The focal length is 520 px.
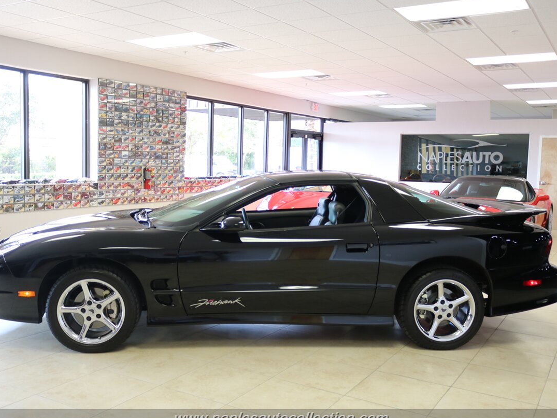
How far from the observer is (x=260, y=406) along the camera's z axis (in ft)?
8.79

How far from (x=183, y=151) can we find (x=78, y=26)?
392 centimetres

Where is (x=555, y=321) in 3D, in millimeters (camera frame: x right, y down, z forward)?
(2329, 942, 4389)

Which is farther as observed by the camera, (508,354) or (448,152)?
(448,152)

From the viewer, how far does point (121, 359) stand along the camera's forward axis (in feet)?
10.7

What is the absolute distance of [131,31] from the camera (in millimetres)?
6549

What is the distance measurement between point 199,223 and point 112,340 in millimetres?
931

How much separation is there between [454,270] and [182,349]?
6.21 ft

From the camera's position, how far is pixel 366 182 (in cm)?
368

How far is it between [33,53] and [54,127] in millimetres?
1124

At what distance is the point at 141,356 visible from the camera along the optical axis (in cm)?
332

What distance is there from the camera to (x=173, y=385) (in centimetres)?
291

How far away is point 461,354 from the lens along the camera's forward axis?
11.5 ft

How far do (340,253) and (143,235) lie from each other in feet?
4.22

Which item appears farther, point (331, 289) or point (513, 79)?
point (513, 79)

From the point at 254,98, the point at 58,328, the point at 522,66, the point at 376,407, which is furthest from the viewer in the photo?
the point at 254,98

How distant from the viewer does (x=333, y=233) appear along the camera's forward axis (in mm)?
3469

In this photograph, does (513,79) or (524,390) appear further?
(513,79)

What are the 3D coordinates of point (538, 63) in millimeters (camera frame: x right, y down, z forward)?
(3934, -2211, 7898)

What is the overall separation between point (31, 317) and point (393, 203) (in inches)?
97.6

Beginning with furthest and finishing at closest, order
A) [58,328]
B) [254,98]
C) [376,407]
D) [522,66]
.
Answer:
[254,98], [522,66], [58,328], [376,407]

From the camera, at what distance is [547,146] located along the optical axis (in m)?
12.1

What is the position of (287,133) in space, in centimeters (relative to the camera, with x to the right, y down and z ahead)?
(25, -204, 1403)
